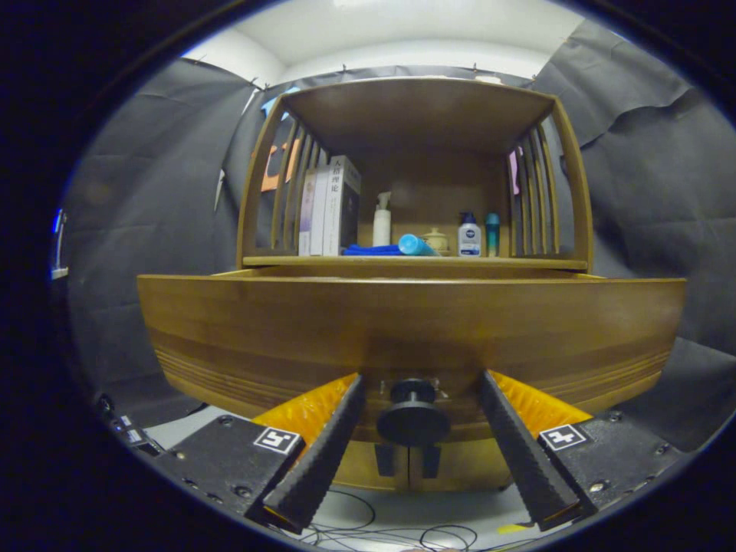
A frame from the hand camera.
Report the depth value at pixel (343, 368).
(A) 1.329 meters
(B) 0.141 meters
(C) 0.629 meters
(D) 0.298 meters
(B) 0.141 meters

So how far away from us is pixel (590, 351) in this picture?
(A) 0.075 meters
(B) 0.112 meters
(B) 0.112 meters

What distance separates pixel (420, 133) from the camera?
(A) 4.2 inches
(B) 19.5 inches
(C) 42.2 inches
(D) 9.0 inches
(B) 19.5 inches

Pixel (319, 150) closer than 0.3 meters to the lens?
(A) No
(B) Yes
(A) No

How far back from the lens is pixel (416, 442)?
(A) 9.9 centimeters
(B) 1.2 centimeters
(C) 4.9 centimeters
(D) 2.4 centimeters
(A) 9.9 centimeters

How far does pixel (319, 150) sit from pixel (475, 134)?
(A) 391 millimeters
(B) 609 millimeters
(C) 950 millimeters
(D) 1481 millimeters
(A) 391 millimeters

